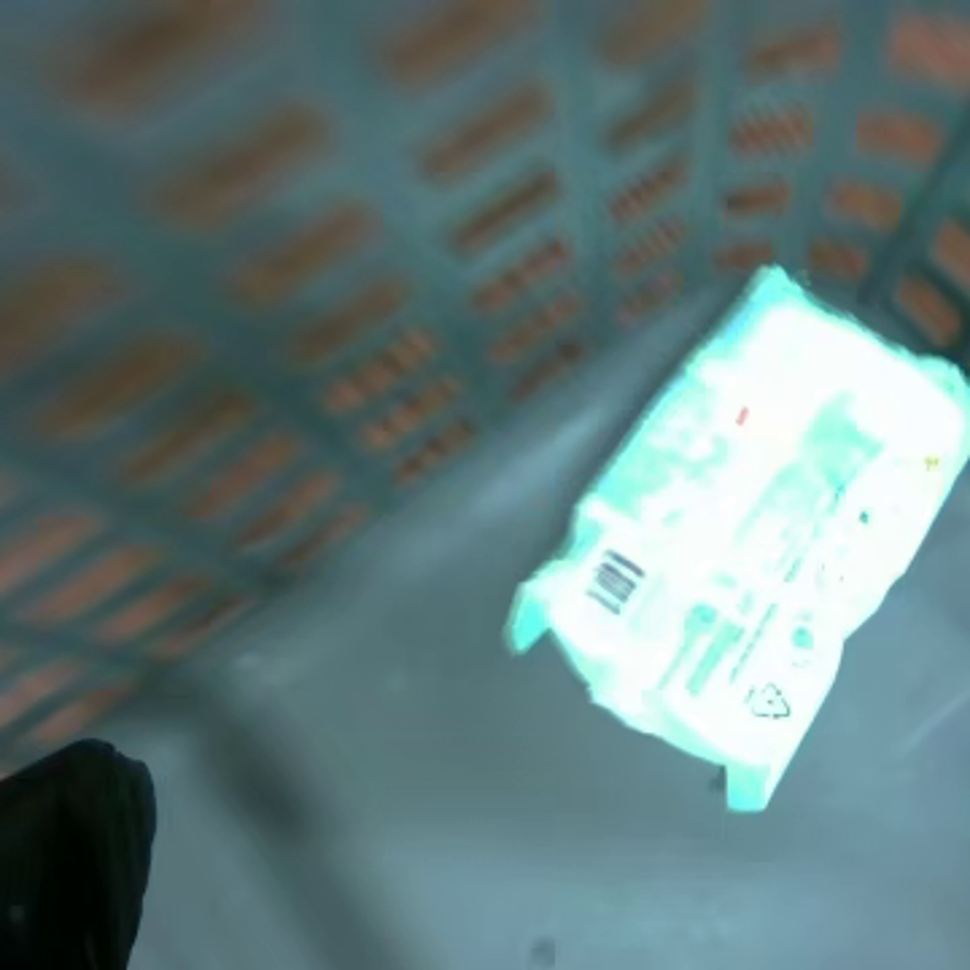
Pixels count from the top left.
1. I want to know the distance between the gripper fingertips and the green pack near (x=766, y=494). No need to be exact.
0.15 m
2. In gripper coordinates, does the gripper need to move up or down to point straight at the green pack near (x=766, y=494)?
down
